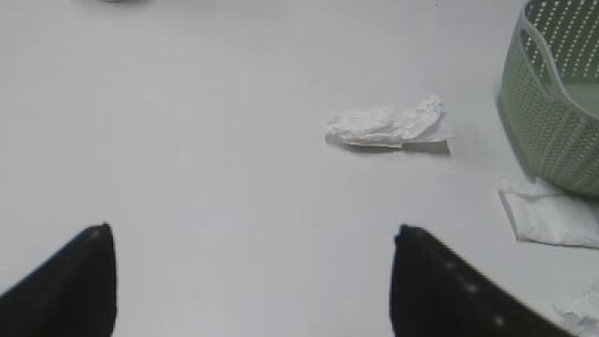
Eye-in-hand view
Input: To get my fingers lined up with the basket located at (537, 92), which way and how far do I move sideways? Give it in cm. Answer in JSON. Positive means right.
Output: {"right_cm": 22}
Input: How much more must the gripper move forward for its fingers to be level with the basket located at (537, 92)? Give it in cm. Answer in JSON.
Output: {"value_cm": 30}
